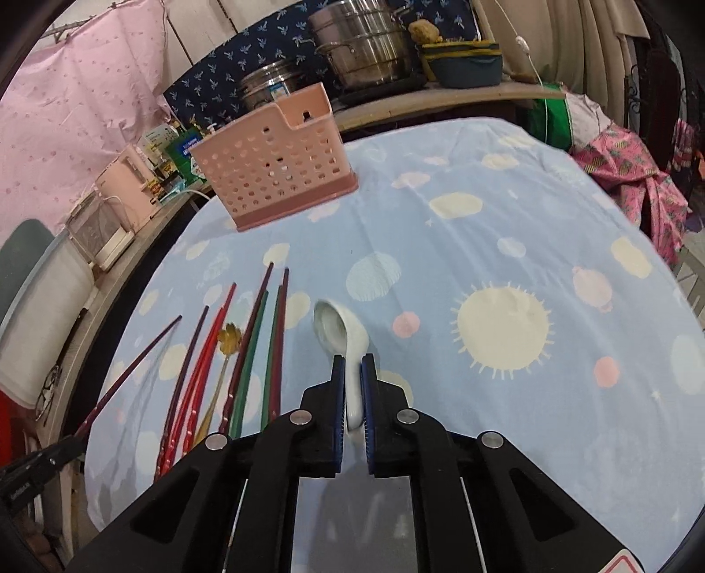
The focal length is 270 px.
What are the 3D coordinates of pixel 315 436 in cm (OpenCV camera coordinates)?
(-1.1, 4.0, 7.1)

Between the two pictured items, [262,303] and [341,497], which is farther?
[262,303]

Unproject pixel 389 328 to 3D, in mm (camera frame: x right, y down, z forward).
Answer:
(23, 21, 180)

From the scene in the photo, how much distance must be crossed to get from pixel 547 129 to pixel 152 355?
1053 mm

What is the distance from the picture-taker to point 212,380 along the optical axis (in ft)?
0.661

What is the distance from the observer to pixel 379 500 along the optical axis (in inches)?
4.41

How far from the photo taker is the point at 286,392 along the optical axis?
172mm

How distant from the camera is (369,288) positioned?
0.682 ft

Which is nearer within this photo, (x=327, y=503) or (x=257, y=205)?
(x=327, y=503)

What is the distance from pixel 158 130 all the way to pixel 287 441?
4.820 feet

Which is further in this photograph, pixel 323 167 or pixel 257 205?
pixel 257 205

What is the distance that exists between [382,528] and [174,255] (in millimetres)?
491

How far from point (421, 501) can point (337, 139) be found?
0.333m

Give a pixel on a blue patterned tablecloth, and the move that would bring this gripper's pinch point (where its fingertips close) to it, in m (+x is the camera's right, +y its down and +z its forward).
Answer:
(485, 229), offset (0.109, -0.092, 0.077)

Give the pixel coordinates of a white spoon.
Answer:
(344, 340)

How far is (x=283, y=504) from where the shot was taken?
1.71 inches

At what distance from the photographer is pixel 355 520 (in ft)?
0.352

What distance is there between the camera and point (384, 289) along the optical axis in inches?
7.98

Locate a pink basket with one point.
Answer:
[273,172]

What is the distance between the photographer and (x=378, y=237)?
244 mm
